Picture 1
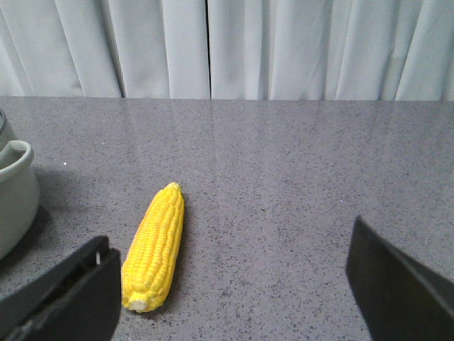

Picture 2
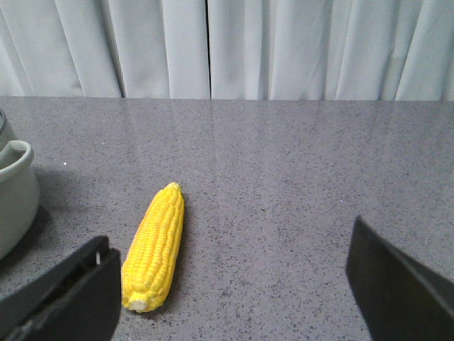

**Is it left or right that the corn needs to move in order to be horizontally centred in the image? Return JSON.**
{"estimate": "right"}

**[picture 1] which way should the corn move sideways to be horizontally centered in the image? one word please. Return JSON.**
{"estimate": "right"}

